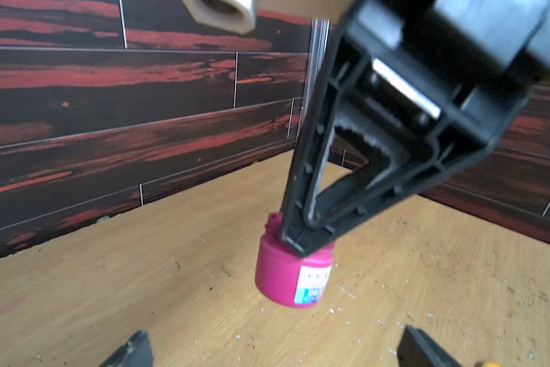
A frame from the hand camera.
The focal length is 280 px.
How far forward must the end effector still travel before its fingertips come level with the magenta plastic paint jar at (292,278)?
1.2 inches
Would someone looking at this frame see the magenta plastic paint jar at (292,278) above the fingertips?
yes
